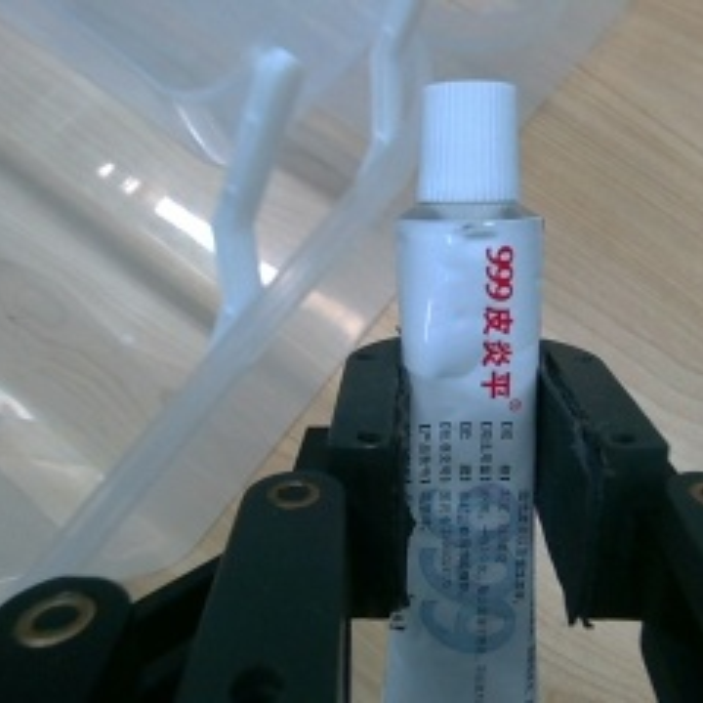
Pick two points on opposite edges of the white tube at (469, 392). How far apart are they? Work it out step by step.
True size ≈ 1.8 cm
Opposite edges: (412, 392), (535, 393)
Size in pixels = √((535 − 412)² + (393 − 392)²) = 123 px
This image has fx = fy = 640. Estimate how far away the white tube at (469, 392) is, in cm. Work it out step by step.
Distance = focal length × true size / size in pixels = 640 × 1.8 / 123 = 9.4 cm
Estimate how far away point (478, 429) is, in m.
0.092
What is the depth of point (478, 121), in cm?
9.0
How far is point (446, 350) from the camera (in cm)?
9.1
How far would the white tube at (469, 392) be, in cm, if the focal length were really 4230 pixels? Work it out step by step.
Distance = focal length × true size / size in pixels = 4230 × 1.8 / 123 = 61.9 cm
